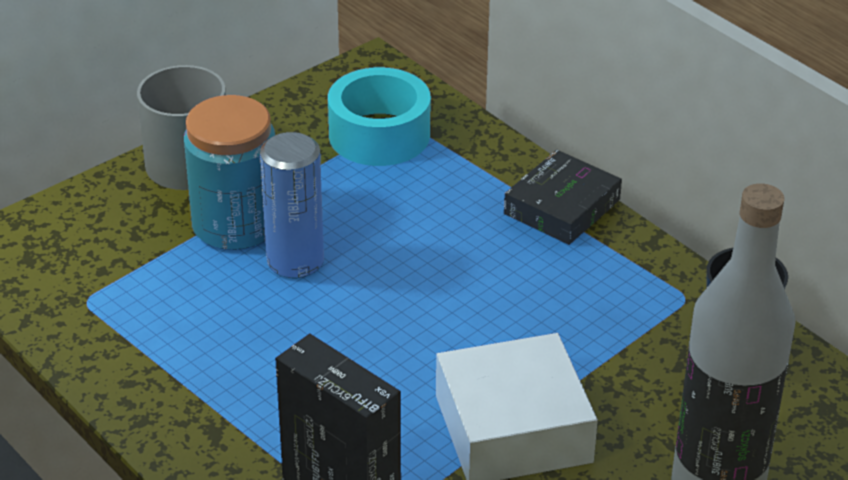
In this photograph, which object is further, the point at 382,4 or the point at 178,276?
the point at 382,4

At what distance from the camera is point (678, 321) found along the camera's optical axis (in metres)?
1.672

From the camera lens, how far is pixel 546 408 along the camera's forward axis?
1513 mm

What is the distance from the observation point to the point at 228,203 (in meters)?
1.701

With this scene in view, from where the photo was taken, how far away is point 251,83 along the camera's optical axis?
2057 millimetres

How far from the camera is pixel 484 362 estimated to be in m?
1.554

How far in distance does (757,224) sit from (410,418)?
389 millimetres

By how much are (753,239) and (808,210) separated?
54.8cm

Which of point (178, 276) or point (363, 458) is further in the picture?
point (178, 276)

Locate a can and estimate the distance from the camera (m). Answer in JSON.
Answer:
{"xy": [292, 204], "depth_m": 1.652}

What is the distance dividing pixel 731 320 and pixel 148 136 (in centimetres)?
66.7

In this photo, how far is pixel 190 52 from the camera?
1.972m

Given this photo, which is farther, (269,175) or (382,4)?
(382,4)

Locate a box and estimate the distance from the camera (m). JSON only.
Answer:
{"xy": [515, 408], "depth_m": 1.513}

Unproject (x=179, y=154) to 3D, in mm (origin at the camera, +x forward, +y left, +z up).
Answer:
(1786, 235, 82)

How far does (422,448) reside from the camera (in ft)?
5.079

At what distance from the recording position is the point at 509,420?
4.928ft

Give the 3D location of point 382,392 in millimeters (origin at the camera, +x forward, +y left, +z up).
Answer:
(1360, 30, -112)

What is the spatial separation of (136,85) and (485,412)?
63.6cm
